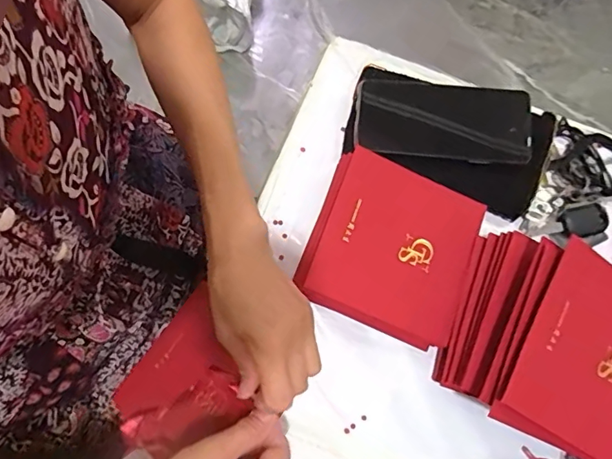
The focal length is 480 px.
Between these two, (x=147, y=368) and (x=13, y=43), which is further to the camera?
(x=147, y=368)

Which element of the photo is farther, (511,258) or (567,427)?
(511,258)

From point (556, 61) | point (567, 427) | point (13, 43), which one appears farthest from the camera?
point (556, 61)

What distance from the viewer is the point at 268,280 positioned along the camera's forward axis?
354 mm

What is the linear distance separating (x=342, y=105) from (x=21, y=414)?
0.446 metres

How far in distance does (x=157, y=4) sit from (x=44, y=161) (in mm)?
173

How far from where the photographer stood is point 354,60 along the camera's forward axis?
20.45 inches

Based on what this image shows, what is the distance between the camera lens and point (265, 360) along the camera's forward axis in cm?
32.5

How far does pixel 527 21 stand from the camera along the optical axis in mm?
1487

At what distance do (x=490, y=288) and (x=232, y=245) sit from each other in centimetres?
23.5

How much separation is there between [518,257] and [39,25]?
1.307 ft

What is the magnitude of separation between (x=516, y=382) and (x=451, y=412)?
9.9 centimetres

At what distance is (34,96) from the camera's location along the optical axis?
231mm

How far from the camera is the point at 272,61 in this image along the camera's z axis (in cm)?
140.9

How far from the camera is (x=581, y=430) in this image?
384 millimetres

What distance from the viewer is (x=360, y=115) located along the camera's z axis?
481 millimetres

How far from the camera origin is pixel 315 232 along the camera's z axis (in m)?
0.430

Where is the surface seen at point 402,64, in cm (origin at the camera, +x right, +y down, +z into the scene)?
(10.0, -17.5, 51.5)

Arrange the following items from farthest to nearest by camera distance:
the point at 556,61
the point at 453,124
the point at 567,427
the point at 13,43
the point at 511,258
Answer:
the point at 556,61 → the point at 453,124 → the point at 511,258 → the point at 567,427 → the point at 13,43

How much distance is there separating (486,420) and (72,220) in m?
0.393

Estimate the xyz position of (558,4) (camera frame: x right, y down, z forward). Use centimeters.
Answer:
(76.1, -68.7, 153.2)

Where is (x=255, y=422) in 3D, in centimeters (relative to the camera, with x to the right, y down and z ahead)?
(-3.8, 14.2, 35.2)
